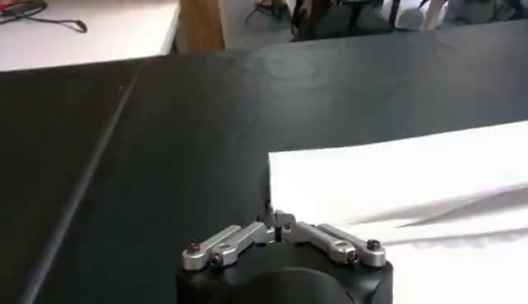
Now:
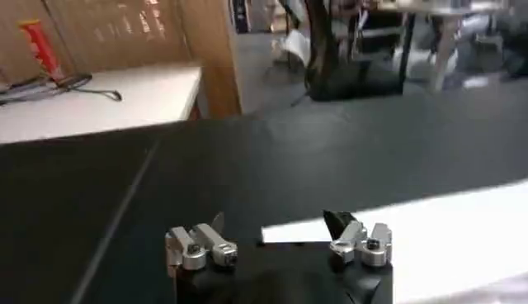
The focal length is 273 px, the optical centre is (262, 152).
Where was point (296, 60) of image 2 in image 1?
[281, 4]
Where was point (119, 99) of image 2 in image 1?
[83, 30]
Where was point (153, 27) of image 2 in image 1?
out of view
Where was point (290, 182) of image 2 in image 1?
[293, 119]
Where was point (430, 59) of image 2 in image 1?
[421, 7]
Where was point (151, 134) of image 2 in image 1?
[126, 68]
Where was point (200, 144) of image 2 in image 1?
[186, 80]
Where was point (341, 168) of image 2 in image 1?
[348, 105]
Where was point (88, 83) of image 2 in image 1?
[43, 12]
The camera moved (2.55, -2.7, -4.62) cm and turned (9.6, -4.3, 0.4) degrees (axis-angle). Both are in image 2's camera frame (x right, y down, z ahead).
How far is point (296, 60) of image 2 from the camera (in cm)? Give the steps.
In image 1: (281, 4)
Lens distortion: small
Without the rotation = (281, 4) rotated by (-9.6, 4.3, -0.4) degrees = (299, 58)
Disparity in x = 299 − 296 = 3 px, too small to triangulate
Estimated depth ≈ 390.5 cm
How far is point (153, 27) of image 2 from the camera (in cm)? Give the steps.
In image 1: out of view, so can't triangulate
Estimated depth ≈ 119.7 cm
